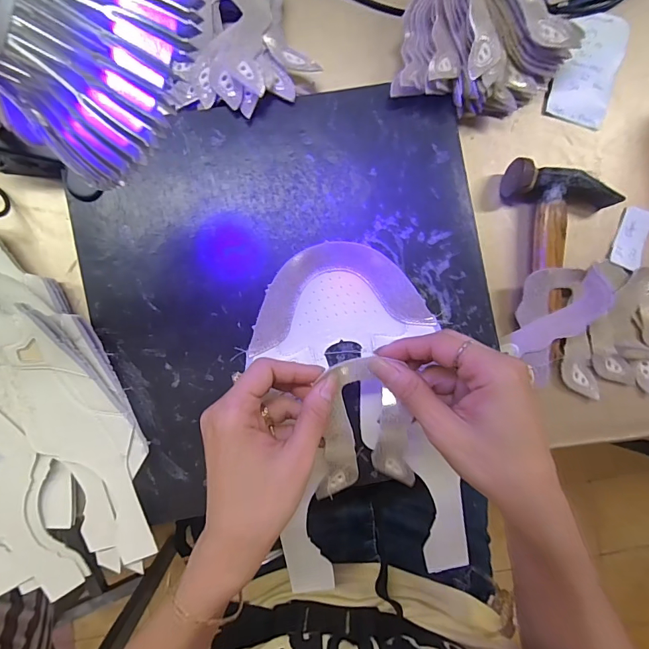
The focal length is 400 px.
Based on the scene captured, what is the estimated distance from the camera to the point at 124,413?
10.80 inches

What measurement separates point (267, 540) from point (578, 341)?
11.51 inches

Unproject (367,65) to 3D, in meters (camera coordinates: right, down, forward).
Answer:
(0.035, -0.218, 0.339)

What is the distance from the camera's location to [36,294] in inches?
11.26

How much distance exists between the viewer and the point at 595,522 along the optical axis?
1.156 meters

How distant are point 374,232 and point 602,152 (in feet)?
0.708

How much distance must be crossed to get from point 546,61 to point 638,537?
4.241 ft

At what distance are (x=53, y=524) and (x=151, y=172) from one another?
0.287m

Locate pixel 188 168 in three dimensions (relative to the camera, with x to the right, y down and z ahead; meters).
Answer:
(-0.105, -0.119, 0.300)

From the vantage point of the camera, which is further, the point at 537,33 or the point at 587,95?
the point at 587,95

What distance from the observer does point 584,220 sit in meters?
0.355

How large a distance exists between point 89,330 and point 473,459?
0.883 ft

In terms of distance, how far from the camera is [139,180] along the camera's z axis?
0.970 feet

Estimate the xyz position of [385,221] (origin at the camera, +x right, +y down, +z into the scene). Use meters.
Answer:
(0.047, -0.081, 0.315)

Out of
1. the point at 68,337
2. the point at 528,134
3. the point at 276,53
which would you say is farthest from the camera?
the point at 528,134

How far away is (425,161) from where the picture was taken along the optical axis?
32.0 cm

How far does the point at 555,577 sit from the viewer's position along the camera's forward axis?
0.244m

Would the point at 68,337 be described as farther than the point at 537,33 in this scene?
No

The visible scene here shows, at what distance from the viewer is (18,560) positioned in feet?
0.984

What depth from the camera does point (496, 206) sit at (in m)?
0.345

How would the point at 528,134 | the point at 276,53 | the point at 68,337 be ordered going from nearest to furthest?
the point at 68,337 → the point at 276,53 → the point at 528,134

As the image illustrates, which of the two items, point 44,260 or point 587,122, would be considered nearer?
point 44,260

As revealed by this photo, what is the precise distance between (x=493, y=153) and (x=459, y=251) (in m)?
0.097
